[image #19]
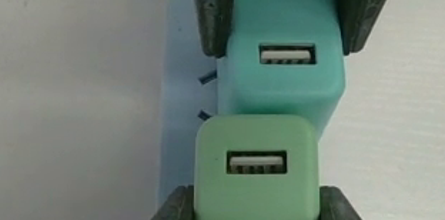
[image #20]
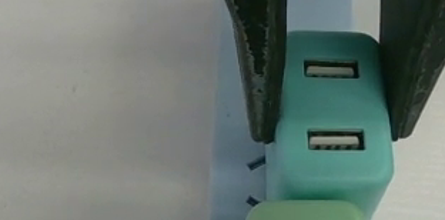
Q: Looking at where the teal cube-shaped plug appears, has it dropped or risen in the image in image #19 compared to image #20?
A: risen
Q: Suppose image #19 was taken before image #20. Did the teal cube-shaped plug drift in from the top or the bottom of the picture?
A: the top
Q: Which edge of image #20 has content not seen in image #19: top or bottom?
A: top
